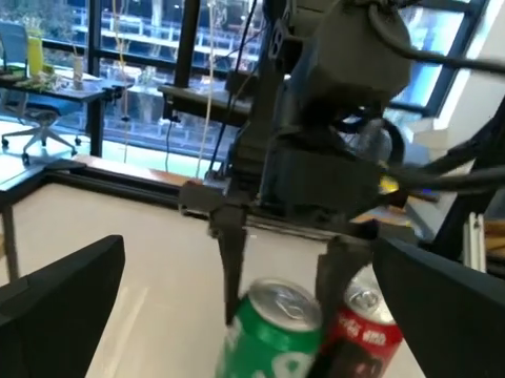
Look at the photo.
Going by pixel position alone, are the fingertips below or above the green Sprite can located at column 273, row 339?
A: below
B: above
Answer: B
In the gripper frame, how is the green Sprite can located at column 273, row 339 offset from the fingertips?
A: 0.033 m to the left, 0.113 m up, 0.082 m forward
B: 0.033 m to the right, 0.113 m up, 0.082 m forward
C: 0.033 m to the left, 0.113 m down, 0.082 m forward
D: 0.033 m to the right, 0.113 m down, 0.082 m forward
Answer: D
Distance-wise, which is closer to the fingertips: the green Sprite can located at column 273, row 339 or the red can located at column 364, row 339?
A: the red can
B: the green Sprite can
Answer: B
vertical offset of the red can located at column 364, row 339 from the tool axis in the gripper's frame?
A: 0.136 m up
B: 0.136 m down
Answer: B
